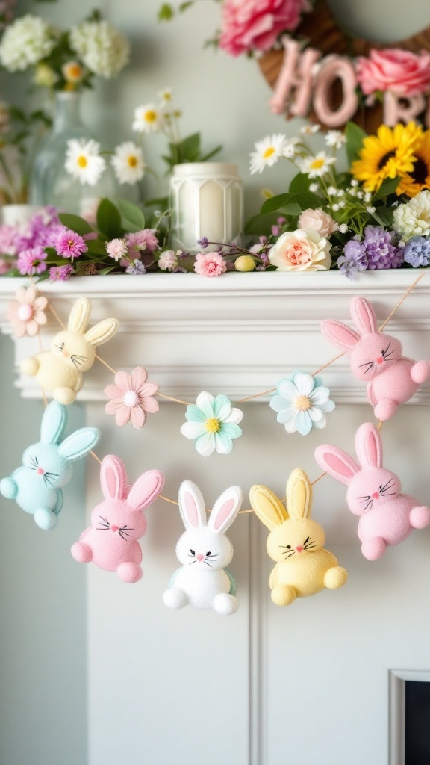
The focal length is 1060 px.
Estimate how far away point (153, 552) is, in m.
1.10
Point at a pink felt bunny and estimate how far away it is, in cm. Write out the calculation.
Position in the image: (119, 521)
Edge pixels: (105, 569), (124, 467)
Size in pixels = sqrt((124 - 105)^2 + (569 - 467)^2) = 104 px
Physical size: about 10.0 cm
Depth = focal length * physical size / size in pixels = 1060 * 10.0 / 104 = 101.9 cm
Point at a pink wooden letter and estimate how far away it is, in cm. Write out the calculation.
Position in the image: (295, 80)
Edge pixels: (289, 113), (299, 42)
Size in pixels = sqrt((299 - 289)^2 + (113 - 42)^2) = 72 px
Physical size: about 7.5 cm
Depth = focal length * physical size / size in pixels = 1060 * 7.5 / 72 = 110.4 cm
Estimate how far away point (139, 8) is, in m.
1.19
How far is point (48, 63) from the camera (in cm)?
117.4
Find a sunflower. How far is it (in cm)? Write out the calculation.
Position in the image: (387, 155)
Edge pixels: (357, 180), (419, 125)
Size in pixels = sqrt((419 - 357)^2 + (180 - 125)^2) = 83 px
Physical size: about 8.2 cm
Depth = focal length * physical size / size in pixels = 1060 * 8.2 / 83 = 104.7 cm
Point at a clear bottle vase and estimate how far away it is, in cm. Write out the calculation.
Position in the image: (55, 158)
Edge pixels: (60, 93), (70, 212)
Size in pixels = sqrt((70 - 60)^2 + (212 - 93)^2) = 119 px
Physical size: about 13.3 cm
Depth = focal length * physical size / size in pixels = 1060 * 13.3 / 119 = 118.5 cm
